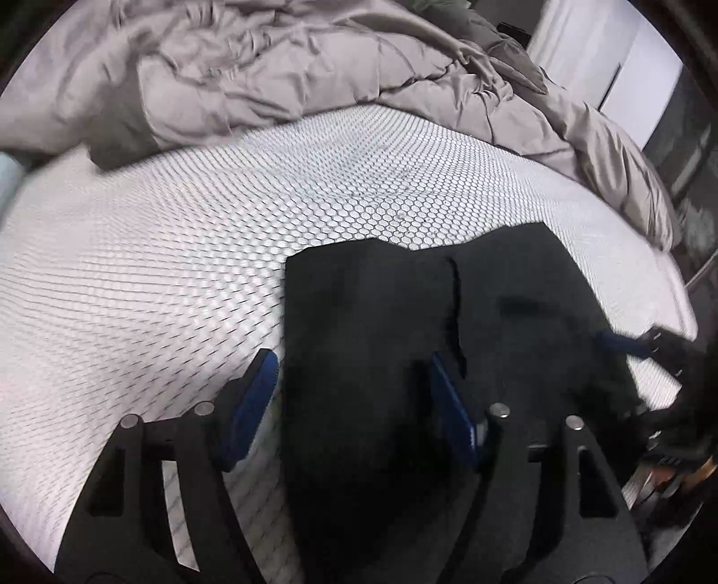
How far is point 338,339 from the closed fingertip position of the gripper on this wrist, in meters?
0.03

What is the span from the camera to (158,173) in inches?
10.00

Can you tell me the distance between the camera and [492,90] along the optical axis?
17.09 inches

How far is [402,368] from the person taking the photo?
155 millimetres

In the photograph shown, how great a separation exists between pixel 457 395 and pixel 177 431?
0.09 metres

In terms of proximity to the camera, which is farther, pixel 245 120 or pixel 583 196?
pixel 583 196

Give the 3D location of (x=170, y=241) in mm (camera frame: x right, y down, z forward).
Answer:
(-155, -41, 204)

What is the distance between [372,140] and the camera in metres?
0.36

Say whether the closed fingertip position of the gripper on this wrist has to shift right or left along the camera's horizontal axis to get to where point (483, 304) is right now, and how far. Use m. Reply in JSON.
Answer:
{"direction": "right", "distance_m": 0.099}

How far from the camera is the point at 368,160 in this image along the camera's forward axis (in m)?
0.33

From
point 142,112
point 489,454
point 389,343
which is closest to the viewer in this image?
point 489,454

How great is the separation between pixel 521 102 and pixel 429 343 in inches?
24.72

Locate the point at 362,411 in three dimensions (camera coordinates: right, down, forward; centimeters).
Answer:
(0.7, 6.6, 14.1)

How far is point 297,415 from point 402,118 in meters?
0.48

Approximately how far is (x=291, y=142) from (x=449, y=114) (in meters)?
0.31

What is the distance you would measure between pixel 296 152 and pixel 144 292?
24.4cm

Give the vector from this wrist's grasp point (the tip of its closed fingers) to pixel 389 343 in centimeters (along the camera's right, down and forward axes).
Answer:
(2.4, -0.3, 3.4)

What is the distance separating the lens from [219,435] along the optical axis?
65 millimetres

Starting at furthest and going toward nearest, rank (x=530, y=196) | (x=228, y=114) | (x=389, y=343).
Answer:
(x=530, y=196) → (x=228, y=114) → (x=389, y=343)

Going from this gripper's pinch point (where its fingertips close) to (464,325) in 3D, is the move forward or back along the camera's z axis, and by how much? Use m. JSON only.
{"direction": "forward", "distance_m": 0.047}

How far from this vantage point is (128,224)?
8.03 inches

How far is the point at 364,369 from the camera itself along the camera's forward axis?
0.15 metres

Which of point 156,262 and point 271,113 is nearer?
point 156,262

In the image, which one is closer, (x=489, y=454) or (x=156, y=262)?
(x=489, y=454)

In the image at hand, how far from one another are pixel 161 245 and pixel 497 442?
0.26 meters

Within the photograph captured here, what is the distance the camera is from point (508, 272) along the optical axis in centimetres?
21.9

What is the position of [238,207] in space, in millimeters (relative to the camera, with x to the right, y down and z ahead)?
(-104, -76, 241)
